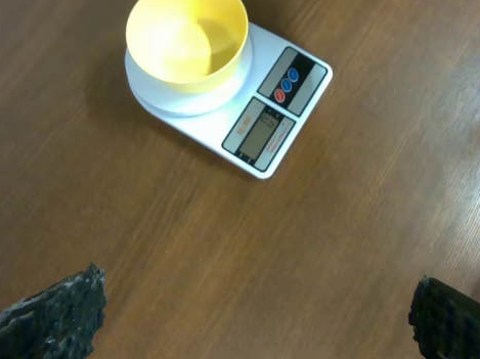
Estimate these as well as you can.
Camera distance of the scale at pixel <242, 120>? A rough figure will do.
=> I'd estimate 36 centimetres.
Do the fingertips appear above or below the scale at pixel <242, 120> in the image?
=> In the image, the fingertips are below the scale at pixel <242, 120>.
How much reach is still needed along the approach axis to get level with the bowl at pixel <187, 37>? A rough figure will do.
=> About 32 centimetres.
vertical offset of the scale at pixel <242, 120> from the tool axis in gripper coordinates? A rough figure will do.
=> Go 3 centimetres down.
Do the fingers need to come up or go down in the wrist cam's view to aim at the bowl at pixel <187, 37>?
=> Shift up.
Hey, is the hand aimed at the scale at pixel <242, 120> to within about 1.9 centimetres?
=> No
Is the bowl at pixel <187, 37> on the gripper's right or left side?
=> Left, as far as I can tell.
